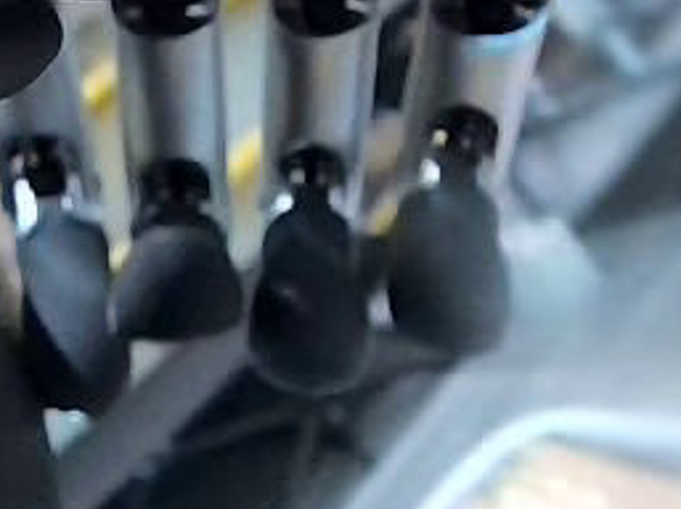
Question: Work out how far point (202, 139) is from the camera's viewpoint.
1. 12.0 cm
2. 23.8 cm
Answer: 1

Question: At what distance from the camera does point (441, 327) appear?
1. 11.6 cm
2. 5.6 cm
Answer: 1

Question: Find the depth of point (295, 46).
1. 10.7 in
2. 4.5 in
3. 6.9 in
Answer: 2

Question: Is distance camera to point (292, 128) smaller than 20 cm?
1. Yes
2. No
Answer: 1

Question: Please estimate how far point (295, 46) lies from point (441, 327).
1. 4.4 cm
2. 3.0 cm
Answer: 1

